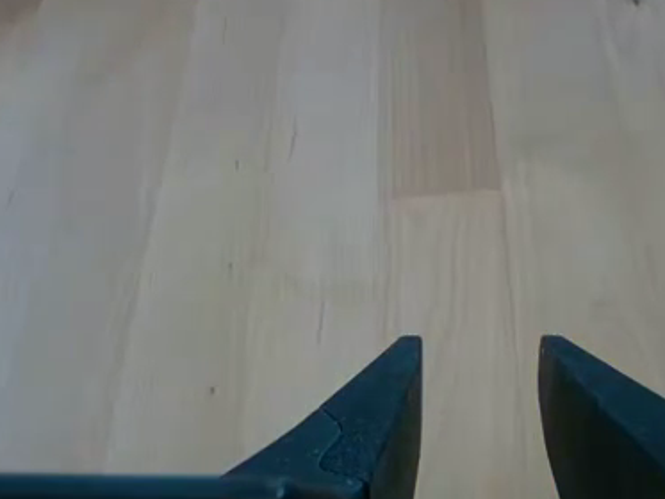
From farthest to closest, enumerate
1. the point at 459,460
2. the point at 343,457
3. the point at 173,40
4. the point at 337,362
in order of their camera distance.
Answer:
the point at 173,40
the point at 337,362
the point at 459,460
the point at 343,457

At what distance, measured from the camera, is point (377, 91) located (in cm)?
25.1

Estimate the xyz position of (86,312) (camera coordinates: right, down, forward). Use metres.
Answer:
(-0.094, 0.025, 0.241)

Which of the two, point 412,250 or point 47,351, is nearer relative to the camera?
point 412,250

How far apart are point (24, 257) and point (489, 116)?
20.3cm

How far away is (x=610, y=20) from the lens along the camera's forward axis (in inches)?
9.16

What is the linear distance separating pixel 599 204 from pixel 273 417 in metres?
0.14

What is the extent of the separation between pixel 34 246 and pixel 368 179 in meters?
0.14

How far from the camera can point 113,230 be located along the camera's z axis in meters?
0.26

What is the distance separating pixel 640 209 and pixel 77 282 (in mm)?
220

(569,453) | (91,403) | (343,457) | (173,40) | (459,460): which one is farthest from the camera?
(173,40)

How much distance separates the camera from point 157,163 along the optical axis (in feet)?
0.88

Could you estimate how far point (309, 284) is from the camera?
0.716 feet

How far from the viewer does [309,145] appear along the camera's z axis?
0.25m

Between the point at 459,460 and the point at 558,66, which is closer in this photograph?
the point at 459,460

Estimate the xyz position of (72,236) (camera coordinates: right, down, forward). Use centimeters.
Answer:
(-10.7, -0.5, 26.1)

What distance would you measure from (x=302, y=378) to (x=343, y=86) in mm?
129

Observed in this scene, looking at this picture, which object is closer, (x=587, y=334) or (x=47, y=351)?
(x=587, y=334)

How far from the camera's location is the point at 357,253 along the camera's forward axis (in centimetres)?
21.8

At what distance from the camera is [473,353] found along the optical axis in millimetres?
188

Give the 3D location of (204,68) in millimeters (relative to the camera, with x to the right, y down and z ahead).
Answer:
(-59, -85, 286)

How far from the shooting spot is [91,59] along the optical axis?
31.1 cm

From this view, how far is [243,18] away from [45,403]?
193 mm
